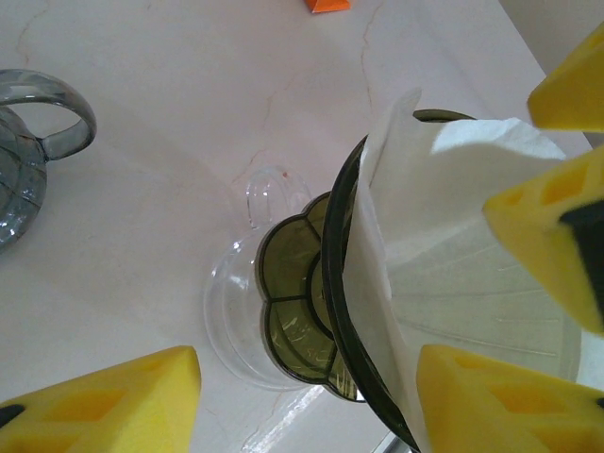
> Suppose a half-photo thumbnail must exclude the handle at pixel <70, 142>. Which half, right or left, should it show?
right
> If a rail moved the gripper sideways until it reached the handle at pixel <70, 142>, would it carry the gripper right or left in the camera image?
left
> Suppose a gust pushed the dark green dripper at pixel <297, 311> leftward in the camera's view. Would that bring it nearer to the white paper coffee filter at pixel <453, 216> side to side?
no
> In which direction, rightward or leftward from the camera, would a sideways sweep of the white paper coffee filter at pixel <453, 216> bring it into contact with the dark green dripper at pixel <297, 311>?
leftward
